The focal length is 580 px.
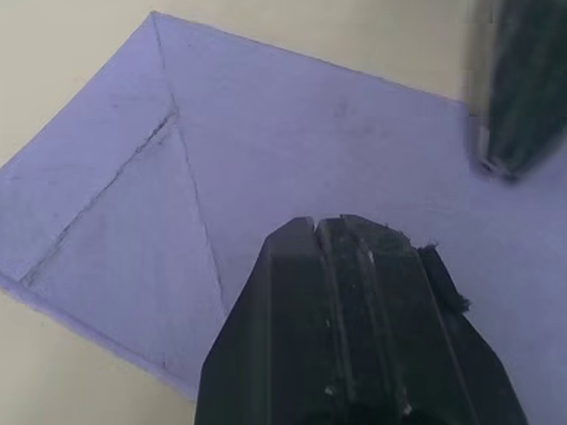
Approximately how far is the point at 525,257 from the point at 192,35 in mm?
93

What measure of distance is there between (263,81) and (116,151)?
3.6 centimetres

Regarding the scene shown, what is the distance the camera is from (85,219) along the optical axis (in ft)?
0.360

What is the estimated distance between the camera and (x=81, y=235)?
0.356 ft

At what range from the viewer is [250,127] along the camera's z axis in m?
0.119

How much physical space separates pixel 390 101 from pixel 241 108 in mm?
32

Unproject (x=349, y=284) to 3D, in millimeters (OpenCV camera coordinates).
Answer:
(8, 8, 69)

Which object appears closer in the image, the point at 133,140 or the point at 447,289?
the point at 447,289

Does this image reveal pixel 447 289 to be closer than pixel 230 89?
Yes

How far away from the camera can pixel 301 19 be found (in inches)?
5.58

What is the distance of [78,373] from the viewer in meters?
0.101

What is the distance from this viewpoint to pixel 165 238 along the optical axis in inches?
4.14

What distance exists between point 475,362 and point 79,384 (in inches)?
2.69

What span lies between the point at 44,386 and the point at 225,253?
3.9cm

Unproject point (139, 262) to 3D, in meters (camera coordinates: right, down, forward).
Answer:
(-0.026, 0.009, 0.104)

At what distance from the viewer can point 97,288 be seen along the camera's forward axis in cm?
10.4

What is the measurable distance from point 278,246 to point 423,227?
0.121ft

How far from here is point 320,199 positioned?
0.349ft

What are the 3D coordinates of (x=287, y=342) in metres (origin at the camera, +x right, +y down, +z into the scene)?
(0.000, 0.014, 0.062)

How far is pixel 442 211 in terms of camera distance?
0.106m

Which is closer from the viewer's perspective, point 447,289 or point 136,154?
point 447,289
